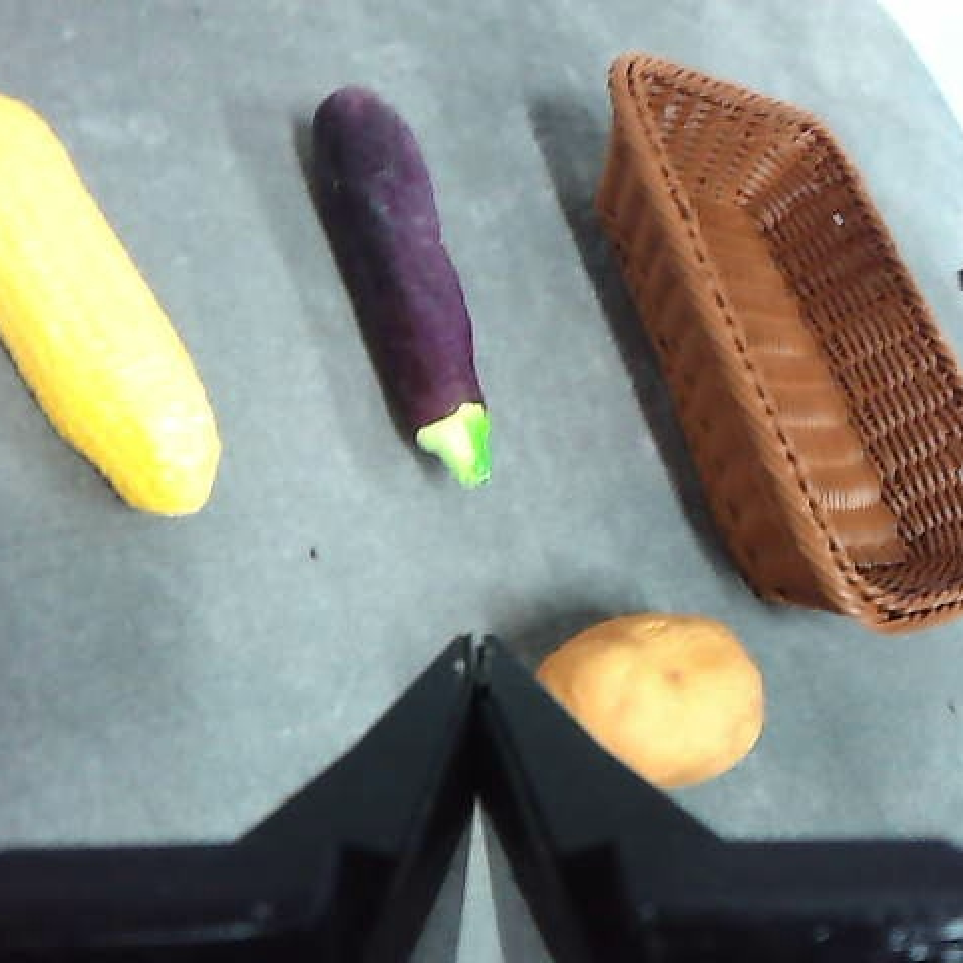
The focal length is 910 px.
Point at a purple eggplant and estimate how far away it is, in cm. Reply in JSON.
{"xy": [402, 273], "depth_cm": 32.9}
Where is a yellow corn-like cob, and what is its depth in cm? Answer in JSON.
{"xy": [59, 303], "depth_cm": 24.7}
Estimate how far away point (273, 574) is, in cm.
28.3
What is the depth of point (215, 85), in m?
0.361
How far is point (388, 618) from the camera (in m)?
0.299
